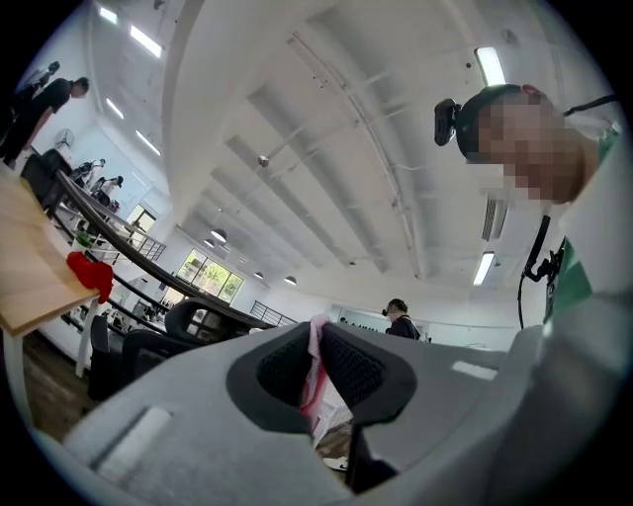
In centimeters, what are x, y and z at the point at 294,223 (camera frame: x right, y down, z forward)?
(-81.9, -102.9, 542.6)

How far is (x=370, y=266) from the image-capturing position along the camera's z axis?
5854 mm

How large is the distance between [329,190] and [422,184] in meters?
1.916

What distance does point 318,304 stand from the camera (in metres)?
6.639

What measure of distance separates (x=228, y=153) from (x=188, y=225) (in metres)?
5.637

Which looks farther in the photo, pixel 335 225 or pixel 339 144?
pixel 335 225

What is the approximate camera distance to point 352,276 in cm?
641.0

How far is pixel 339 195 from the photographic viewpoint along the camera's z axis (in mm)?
3422

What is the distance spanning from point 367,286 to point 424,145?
514.5 cm

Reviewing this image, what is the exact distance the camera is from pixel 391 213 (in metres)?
3.188

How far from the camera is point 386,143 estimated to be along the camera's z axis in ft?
6.121

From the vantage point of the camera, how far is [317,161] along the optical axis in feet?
9.343

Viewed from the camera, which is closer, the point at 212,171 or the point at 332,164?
the point at 332,164

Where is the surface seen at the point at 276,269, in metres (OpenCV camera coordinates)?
(-2.463, 1.093, 8.997)

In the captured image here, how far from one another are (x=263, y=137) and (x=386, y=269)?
572.0 cm

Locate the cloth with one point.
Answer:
(319,379)

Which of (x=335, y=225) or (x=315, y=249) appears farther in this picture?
(x=315, y=249)

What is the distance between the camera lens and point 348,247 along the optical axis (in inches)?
213.82
